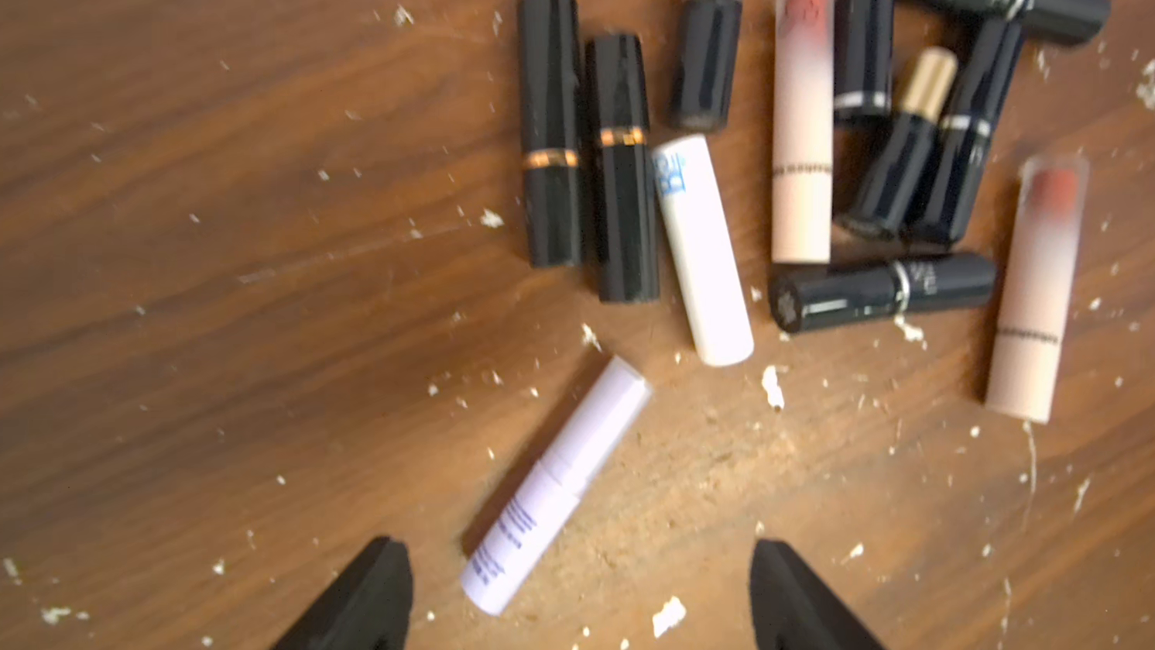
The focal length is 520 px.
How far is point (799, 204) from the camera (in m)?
0.177
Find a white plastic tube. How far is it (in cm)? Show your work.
Pixel: (554, 486)
Edges: (531, 470), (578, 502)
Span in pixels = sqrt((578 - 531)**2 + (502 - 470)**2) = 57 px
Actual span ~ 1.7 cm
Depth = focal length * actual span / span in pixels = 520 * 1.7 / 57 = 15.5 cm
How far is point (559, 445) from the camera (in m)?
0.167
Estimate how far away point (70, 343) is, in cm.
15.6
